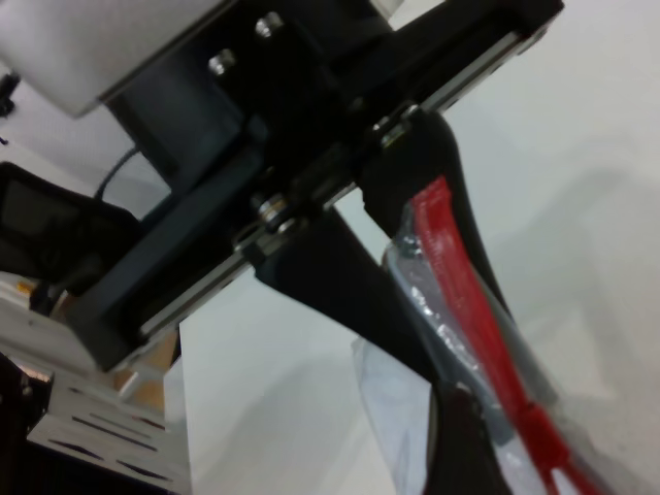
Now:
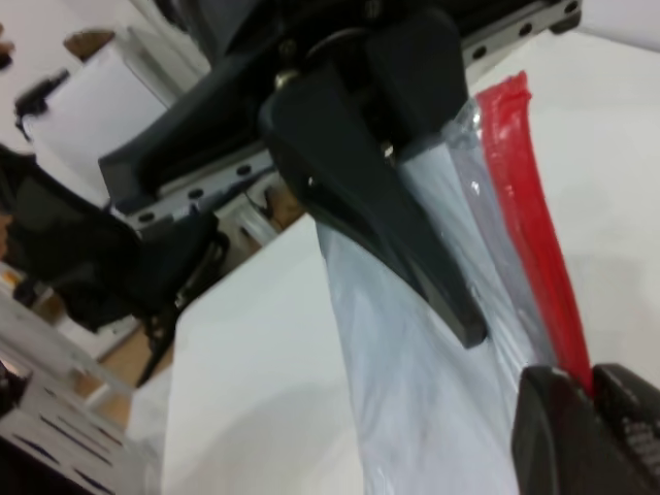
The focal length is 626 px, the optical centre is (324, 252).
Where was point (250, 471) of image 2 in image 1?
[274, 451]
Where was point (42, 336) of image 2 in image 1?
[61, 338]
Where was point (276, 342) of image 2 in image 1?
[281, 313]
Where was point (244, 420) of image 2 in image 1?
[261, 398]
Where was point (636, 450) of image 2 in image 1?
on the gripper
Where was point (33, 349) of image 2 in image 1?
[53, 351]
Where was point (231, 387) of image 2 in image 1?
[243, 365]
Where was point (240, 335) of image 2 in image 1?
[244, 310]
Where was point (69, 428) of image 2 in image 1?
[103, 423]
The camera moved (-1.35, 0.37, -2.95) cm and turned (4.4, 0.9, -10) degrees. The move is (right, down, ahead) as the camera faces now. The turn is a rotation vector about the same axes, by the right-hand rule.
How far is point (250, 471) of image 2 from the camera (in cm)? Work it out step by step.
Same point in image 1: (274, 451)
Lens distortion: small
Without the rotation = (274, 451) rotated by (-4.4, -0.9, 10) degrees = (224, 492)
Disparity in x = 224 - 250 = -26 px
Pixels from centre = 224 - 324 = -100 px
Depth = (focal length · move right - pixels from centre · move ahead) / disparity = (626 · (-1.35) - (-100) · (-2.95)) / (-26) = (-845.1 - 295) / (-26) = -1140.1 / (-26) = 43.8 cm
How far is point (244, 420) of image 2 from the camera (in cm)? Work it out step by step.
Same point in image 1: (261, 398)
Lens distortion: small
Without the rotation = (261, 398) rotated by (-4.4, -0.9, 10) degrees = (220, 435)
Disparity in x = 220 - 244 = -24 px
Pixels from centre = 220 - 324 = -104 px
Depth = (focal length · move right - pixels from centre · move ahead) / disparity = (626 · (-1.35) - (-104) · (-2.95)) / (-24) = (-845.1 - 306.8) / (-24) = -1151.9 / (-24) = 48.0 cm
